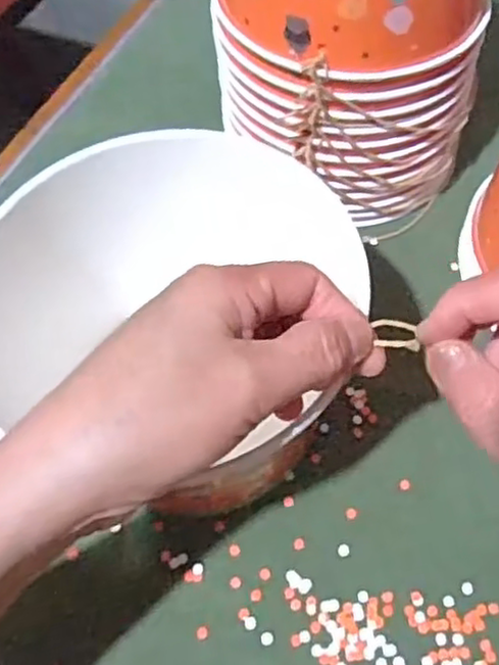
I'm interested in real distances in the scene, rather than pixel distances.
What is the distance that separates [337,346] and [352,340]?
0.037 feet

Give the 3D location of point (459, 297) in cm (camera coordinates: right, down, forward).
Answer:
(7.3, -1.2, 23.3)

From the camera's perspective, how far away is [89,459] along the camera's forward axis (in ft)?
0.69

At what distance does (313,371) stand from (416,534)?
179mm

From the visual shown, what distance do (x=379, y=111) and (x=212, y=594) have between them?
266mm

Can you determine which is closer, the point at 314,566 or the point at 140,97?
the point at 314,566

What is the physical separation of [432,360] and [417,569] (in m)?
0.16

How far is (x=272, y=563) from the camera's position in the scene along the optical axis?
37.0cm

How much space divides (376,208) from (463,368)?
0.23 m

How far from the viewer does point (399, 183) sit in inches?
16.91

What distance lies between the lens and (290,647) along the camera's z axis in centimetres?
35.2

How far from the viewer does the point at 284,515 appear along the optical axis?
381 millimetres

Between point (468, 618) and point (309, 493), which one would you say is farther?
point (309, 493)

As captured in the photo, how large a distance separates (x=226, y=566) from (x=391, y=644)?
89 millimetres

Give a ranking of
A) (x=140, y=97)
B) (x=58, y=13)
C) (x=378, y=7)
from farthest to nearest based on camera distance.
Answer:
1. (x=58, y=13)
2. (x=140, y=97)
3. (x=378, y=7)

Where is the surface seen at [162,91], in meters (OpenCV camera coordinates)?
(-0.068, -0.195, 0.555)

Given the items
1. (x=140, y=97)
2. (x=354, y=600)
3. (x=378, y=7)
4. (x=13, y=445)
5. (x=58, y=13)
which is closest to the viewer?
(x=13, y=445)

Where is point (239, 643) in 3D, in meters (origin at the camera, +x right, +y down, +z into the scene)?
(-0.002, 0.147, 0.356)

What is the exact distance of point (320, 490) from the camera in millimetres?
387

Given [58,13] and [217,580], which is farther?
[58,13]

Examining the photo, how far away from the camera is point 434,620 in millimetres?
351

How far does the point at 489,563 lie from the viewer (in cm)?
36.0

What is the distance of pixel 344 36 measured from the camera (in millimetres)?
336
